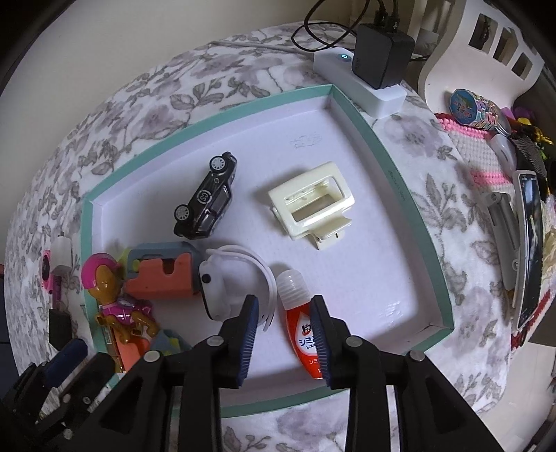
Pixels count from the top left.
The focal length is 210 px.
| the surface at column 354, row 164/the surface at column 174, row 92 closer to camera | the surface at column 354, row 164 |
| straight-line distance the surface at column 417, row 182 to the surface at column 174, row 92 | 32.2 centimeters |
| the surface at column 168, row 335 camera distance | 14.5 centimeters |
